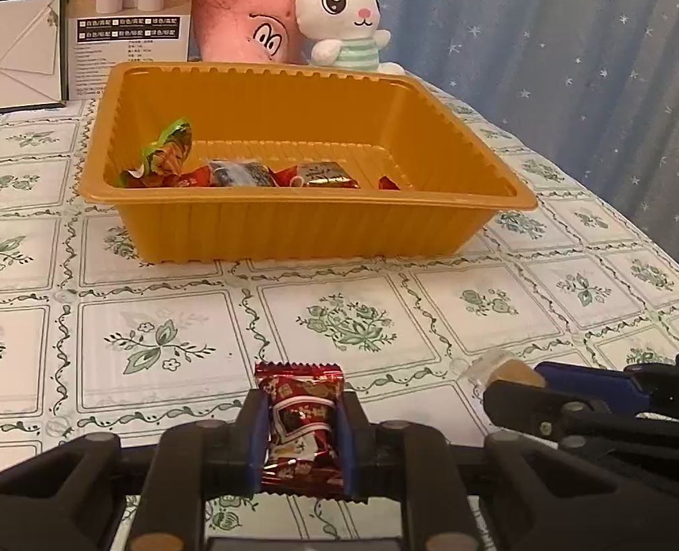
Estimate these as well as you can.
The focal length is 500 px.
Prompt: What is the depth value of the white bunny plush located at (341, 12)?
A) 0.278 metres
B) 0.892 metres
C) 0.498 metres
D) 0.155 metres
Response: C)

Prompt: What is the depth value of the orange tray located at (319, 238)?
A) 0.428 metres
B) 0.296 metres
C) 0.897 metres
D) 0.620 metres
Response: B)

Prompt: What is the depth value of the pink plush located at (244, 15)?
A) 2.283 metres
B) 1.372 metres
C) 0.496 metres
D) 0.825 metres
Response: C)

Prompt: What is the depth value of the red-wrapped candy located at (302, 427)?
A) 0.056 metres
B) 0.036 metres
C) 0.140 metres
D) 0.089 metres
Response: C)

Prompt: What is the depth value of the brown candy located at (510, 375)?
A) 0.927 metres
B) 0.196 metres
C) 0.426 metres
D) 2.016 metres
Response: B)

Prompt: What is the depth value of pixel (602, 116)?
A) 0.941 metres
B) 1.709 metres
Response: A)

